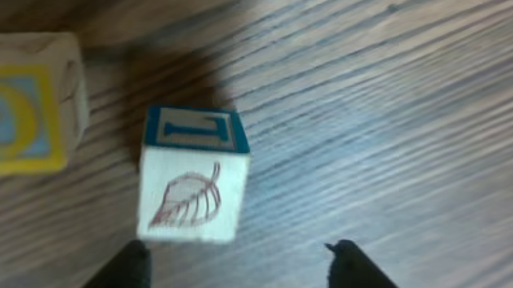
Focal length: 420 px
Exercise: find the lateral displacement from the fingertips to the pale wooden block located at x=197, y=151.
Left by 0.9 centimeters
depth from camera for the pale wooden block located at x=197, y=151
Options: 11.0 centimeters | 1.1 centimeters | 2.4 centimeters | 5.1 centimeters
11.0 centimeters
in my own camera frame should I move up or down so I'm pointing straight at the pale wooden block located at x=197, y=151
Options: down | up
up
